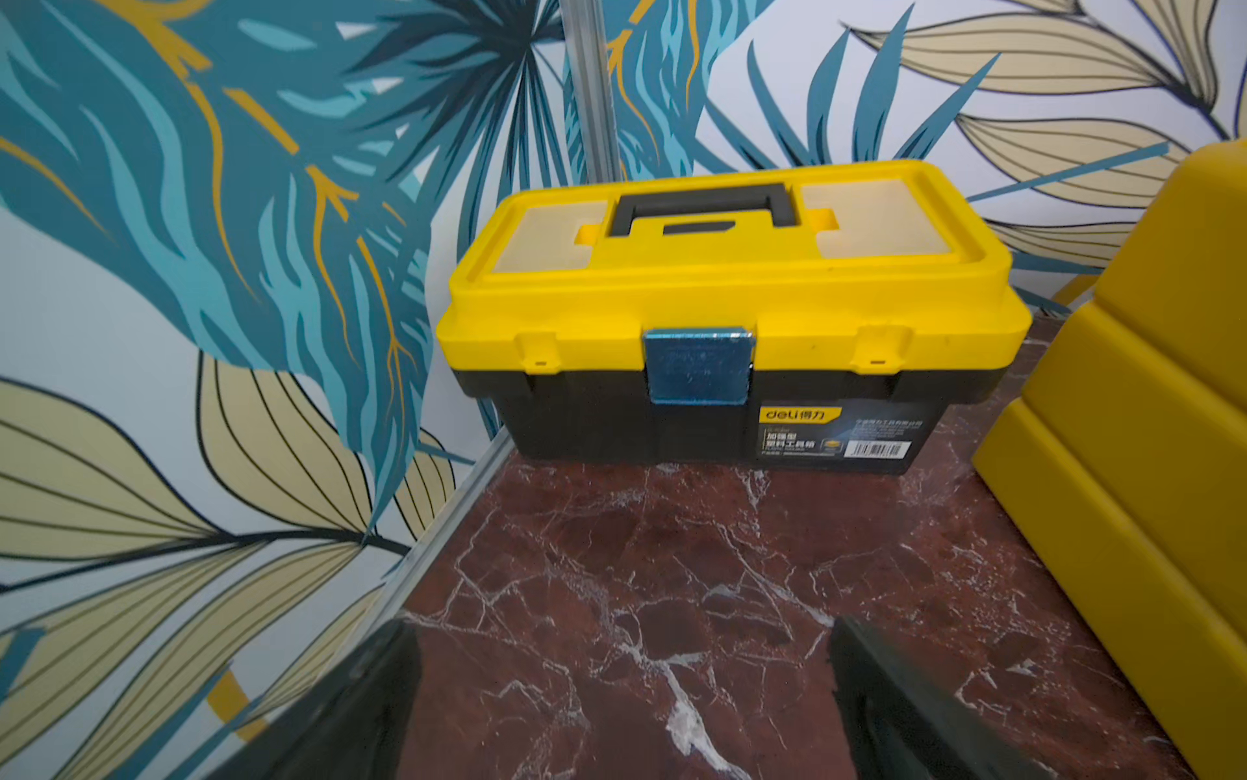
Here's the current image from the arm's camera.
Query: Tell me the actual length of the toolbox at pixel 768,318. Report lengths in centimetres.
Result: My estimate is 34.6 centimetres.
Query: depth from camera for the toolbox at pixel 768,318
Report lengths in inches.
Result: Looks like 10.0 inches.
